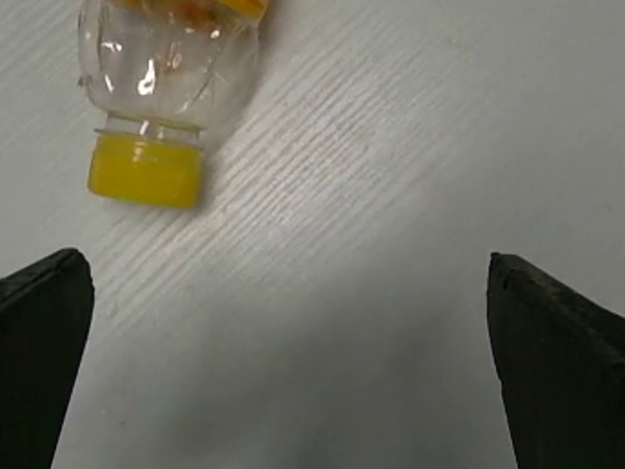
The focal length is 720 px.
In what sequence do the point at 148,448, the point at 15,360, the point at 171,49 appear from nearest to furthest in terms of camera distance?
the point at 15,360 < the point at 171,49 < the point at 148,448

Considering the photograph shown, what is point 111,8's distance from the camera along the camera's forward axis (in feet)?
0.639

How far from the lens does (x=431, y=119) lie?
0.779ft

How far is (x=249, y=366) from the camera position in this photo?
23.5 cm

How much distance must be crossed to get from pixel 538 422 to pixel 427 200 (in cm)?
12.8

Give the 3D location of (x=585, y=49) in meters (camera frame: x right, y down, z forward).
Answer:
(0.093, -0.063, 0.238)

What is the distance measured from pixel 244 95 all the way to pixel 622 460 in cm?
17.1

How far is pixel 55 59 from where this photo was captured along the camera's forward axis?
0.238 metres

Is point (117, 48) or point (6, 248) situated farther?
point (6, 248)

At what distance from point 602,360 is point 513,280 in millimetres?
41

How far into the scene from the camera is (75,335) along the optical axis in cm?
14.2

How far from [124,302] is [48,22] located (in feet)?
0.323

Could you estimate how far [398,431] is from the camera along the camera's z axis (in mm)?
235

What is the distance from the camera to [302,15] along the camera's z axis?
9.39 inches

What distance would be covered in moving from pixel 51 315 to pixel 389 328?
129mm

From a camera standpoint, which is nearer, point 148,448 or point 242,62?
point 242,62

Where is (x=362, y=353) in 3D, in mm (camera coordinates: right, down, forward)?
(16, 38, 235)

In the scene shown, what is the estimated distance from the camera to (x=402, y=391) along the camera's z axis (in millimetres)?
235

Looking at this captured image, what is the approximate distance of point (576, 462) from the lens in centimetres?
9.9

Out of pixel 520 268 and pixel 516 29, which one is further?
pixel 516 29

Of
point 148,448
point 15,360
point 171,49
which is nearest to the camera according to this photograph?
point 15,360

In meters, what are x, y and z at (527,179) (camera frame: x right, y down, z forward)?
(0.072, -0.019, 0.237)

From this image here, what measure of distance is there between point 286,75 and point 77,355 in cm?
12.8
